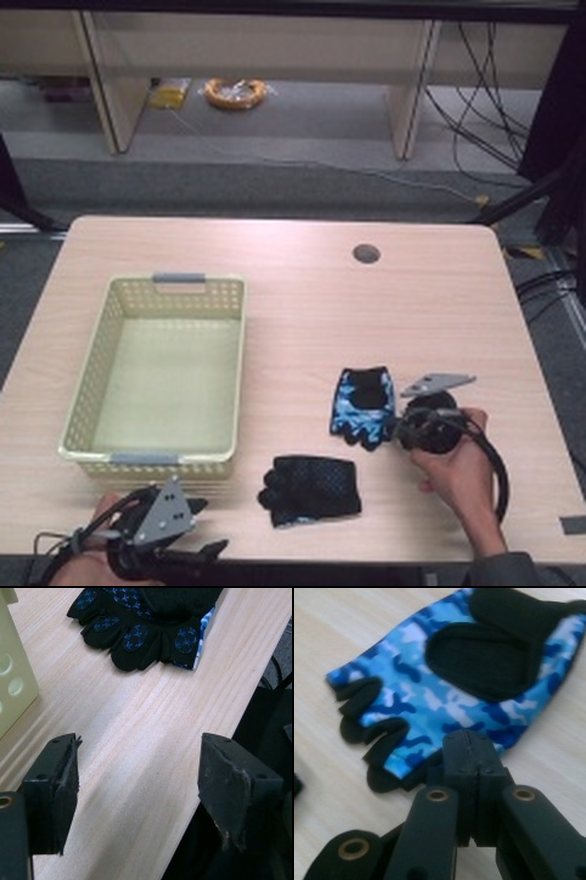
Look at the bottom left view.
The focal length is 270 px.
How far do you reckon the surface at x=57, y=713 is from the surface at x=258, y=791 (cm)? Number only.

10.8

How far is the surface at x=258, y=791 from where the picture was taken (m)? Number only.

0.070

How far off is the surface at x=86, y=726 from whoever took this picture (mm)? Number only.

139

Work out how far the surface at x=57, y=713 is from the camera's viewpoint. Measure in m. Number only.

0.141

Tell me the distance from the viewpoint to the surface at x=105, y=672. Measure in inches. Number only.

6.1

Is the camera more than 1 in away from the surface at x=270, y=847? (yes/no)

yes

